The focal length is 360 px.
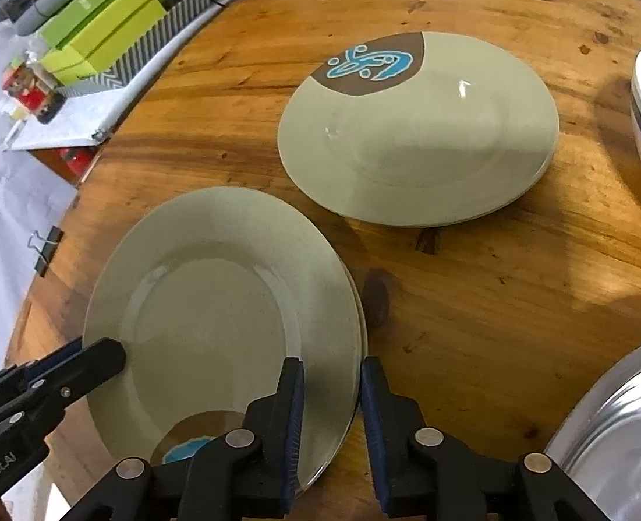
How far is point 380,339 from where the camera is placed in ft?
0.480

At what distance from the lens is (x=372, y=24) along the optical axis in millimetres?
249

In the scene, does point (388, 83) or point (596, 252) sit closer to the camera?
point (596, 252)

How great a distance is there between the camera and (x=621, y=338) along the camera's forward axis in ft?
0.354

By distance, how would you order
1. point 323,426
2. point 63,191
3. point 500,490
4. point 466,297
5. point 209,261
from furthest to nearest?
point 63,191
point 209,261
point 466,297
point 323,426
point 500,490

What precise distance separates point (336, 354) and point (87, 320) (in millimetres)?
138

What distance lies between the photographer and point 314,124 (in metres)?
0.193

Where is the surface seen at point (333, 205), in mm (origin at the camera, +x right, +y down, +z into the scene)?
(6, -25, 159)

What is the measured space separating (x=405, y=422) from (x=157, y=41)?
526mm

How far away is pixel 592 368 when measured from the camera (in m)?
0.109

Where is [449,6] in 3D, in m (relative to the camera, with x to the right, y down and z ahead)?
(0.108, -0.216, 0.233)

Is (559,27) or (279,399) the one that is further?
(559,27)

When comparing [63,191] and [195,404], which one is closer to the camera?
[195,404]

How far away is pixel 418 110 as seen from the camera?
18.2 centimetres

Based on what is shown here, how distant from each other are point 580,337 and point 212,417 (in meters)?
0.161

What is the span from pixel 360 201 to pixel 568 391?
0.122 meters

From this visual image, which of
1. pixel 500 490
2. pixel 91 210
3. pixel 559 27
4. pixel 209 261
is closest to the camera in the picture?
pixel 500 490

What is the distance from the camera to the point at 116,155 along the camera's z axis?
30.0 centimetres

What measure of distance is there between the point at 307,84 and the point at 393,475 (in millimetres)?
210

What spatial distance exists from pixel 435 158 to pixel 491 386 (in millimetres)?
110

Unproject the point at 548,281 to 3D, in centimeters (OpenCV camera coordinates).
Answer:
(9.7, 0.8, 13.0)

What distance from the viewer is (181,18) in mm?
404

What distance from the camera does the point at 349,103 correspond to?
0.197 metres
